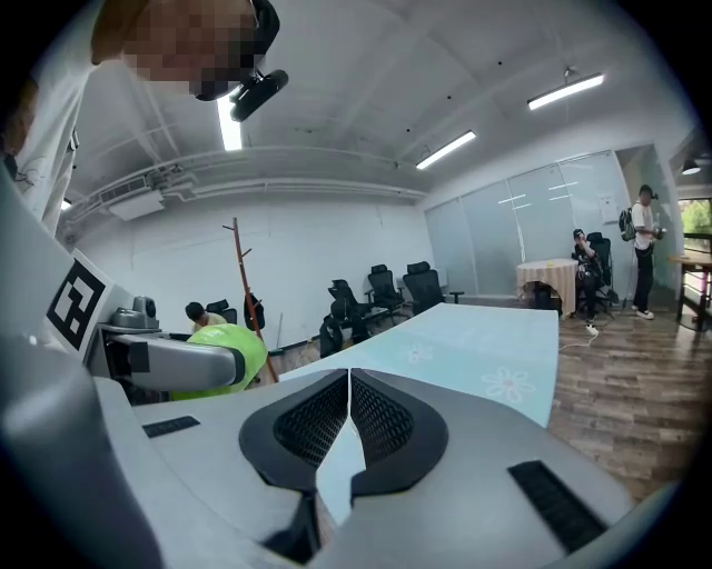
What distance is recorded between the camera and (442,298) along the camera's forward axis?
2020 mm

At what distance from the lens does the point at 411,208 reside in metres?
3.85

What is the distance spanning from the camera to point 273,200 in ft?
8.19

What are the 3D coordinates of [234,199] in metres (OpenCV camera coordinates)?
(-1.914, -1.349, 2.213)

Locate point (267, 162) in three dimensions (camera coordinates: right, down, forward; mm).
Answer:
(-1367, -1925, 2179)

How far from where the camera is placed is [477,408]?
0.07 m

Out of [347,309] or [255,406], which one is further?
[347,309]

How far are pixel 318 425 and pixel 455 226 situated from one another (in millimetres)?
4115

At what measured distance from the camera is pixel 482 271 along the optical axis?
295.7 centimetres

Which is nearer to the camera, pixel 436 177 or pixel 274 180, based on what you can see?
pixel 274 180

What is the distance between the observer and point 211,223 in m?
2.07

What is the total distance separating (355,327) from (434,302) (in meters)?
1.11

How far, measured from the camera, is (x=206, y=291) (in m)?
2.04

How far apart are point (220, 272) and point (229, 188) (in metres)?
1.23

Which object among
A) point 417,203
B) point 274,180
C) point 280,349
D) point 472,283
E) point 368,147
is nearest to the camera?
point 274,180

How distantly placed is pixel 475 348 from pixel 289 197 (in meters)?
3.13

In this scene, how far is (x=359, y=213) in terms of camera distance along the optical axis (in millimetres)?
3219

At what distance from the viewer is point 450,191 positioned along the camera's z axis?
314.6 cm

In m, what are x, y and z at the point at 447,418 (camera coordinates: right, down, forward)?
(0.050, 0.072, 0.069)

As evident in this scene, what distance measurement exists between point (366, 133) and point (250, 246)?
111.21 inches

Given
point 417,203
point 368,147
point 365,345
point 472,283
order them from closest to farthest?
point 365,345
point 368,147
point 472,283
point 417,203

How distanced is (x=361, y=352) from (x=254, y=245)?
2.44 meters

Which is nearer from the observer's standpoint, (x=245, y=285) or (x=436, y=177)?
(x=245, y=285)
